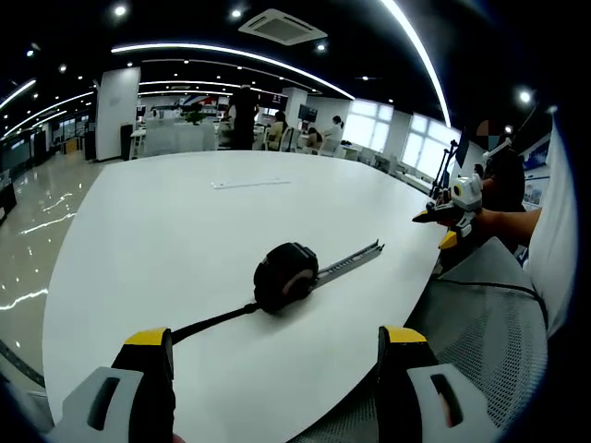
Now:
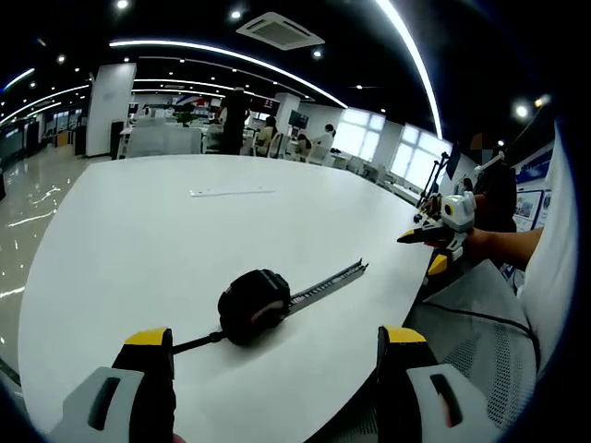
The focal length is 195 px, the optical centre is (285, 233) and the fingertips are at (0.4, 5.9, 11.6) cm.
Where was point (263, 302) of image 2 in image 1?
[295, 271]
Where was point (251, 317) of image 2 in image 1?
[284, 286]
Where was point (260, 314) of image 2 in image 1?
[293, 282]
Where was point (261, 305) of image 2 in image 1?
[294, 274]
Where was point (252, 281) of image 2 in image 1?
[285, 251]
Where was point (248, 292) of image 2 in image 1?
[282, 261]
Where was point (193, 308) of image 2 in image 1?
[220, 291]
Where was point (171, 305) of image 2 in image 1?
[197, 292]
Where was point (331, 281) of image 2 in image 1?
[351, 259]
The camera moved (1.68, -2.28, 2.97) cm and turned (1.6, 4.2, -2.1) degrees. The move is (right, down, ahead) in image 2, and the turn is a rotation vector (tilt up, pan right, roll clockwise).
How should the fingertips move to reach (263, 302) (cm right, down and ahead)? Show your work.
Match in image 1: (295, 271)
Lens distortion: too large to triangulate
Depth ≈ 18.9 cm
Right of the camera ≈ -2.2 cm
Down from the camera ≈ 7.0 cm
From the fingertips = (right, down, depth) - fingertips = (-2.2, 7.0, 18.9) - (0.4, 5.9, 11.6) = (-2.6, 1.1, 7.3) cm
Would closing now pinch that exact spot? no
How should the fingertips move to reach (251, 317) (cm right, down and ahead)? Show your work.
Match in image 1: (284, 286)
Lens distortion: too large to triangulate
Depth ≈ 18.7 cm
Right of the camera ≈ -3.5 cm
Down from the camera ≈ 8.6 cm
From the fingertips = (right, down, depth) - fingertips = (-3.5, 8.6, 18.7) - (0.4, 5.9, 11.6) = (-3.9, 2.7, 7.1) cm
Would closing now pinch that exact spot? no
